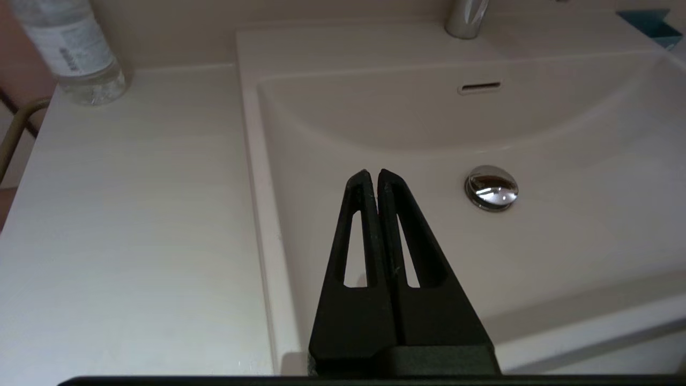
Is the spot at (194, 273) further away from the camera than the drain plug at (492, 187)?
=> No.
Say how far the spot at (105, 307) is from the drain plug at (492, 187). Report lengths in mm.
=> Around 442 millimeters, point to point.
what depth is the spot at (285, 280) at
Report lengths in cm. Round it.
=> Depth: 24 centimeters.
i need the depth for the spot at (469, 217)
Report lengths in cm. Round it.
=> Its depth is about 44 centimeters.
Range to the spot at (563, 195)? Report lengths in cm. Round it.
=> It's 46 centimeters away.
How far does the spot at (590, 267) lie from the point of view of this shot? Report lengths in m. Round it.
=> 0.39 meters from the camera.
